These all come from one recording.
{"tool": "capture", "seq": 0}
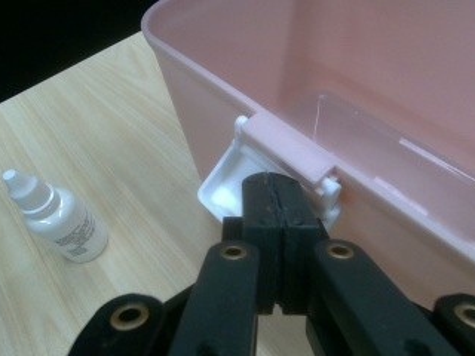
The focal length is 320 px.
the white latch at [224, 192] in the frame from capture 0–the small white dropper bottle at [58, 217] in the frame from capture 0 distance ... 5.1 inches
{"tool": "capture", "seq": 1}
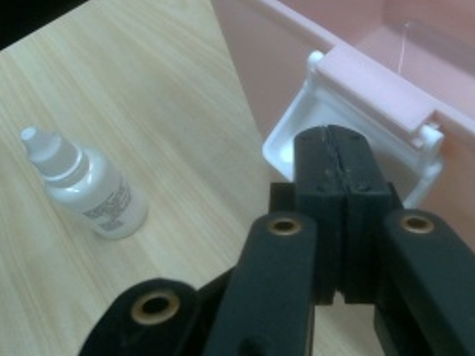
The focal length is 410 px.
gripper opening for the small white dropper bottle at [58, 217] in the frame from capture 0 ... 1.2 inches
